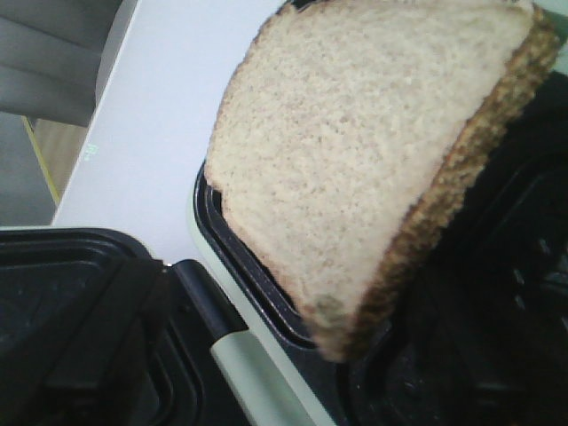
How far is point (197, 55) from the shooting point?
1.199 ft

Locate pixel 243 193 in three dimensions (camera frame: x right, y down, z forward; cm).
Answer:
(-1.8, 0.0, 19.0)

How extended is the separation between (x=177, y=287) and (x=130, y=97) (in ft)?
0.96

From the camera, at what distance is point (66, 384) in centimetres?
6.7

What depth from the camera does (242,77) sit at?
0.20m

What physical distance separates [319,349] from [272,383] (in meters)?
0.02

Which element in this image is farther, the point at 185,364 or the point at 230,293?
the point at 230,293

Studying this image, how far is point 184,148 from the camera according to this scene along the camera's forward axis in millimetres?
358

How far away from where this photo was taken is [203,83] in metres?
0.35

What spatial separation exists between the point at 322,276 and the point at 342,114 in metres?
0.06

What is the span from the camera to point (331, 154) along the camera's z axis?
0.16 m

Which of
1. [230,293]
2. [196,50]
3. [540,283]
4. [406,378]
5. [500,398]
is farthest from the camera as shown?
[196,50]

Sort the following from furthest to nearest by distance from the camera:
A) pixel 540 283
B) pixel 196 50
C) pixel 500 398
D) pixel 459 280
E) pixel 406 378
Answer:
pixel 196 50, pixel 406 378, pixel 540 283, pixel 459 280, pixel 500 398

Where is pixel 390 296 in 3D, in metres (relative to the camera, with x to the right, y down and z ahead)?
(0.033, 0.032, 0.136)

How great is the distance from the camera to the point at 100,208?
1.471 ft

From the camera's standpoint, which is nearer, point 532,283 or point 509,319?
point 509,319

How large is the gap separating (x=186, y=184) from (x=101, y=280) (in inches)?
10.11

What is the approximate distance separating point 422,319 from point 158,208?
1.019 ft

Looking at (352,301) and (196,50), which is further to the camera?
(196,50)

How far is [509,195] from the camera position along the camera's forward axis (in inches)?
5.00

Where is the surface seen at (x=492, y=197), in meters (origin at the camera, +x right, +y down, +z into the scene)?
(0.062, 0.001, 0.130)

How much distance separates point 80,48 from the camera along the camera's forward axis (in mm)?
1240

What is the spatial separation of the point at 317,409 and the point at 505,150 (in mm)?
112
